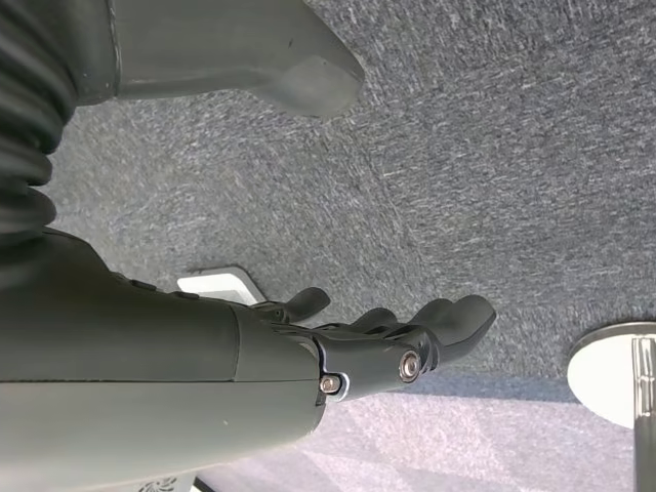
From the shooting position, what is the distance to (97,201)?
1.25 metres

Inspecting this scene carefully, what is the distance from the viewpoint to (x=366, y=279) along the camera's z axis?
99.1 centimetres

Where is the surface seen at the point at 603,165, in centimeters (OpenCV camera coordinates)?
(40.4, -11.8, 61.0)

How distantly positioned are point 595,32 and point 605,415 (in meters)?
0.76

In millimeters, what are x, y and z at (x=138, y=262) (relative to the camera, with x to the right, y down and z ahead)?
(-562, 52, 1378)

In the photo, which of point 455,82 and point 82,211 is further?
point 82,211

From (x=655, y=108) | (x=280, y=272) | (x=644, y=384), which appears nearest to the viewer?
(x=655, y=108)

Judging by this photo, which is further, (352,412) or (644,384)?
(352,412)

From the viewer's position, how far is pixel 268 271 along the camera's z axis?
112.7 cm

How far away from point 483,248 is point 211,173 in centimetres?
59.4

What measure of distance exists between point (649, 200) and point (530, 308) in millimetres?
306

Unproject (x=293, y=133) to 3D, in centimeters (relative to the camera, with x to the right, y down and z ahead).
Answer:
(-6.0, -20.5, 82.0)

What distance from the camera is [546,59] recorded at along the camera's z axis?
0.56 m

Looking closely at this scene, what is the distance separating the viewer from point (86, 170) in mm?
1177

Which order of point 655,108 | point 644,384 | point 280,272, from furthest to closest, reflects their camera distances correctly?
point 280,272
point 644,384
point 655,108

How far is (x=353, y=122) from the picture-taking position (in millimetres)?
751

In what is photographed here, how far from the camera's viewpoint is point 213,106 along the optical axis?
0.86m

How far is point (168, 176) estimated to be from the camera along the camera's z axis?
1.05 metres

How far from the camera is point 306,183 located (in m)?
0.89

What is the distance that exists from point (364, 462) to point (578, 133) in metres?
1.45

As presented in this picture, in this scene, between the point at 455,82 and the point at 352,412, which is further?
the point at 352,412

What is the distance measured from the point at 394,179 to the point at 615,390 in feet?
2.00

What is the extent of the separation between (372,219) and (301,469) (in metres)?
1.55
